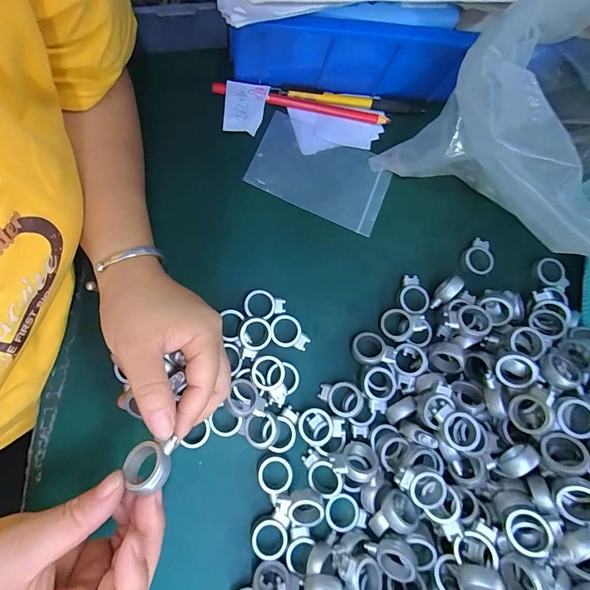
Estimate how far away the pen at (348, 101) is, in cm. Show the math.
Edges: (273, 91), (426, 106)
Physical span across the view ~ 14.7 cm
Apparent span = sqrt((426 - 273)**2 + (106 - 91)**2) = 154 px
Focal length ~ 370 px
Depth = focal length * physical span / apparent span = 370 * 14.7 / 154 = 35.3 cm
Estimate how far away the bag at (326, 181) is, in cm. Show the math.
Edges: (257, 147), (382, 203)
Physical span across the view ~ 12.5 cm
Apparent span = sqrt((382 - 257)**2 + (203 - 147)**2) = 137 px
Depth = focal length * physical span / apparent span = 370 * 12.5 / 137 = 33.8 cm
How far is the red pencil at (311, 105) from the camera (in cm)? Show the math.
Edges: (211, 87), (388, 121)
Physical span across the view ~ 17.1 cm
Apparent span = sqrt((388 - 211)**2 + (121 - 87)**2) = 180 px
Depth = focal length * physical span / apparent span = 370 * 17.1 / 180 = 35.2 cm
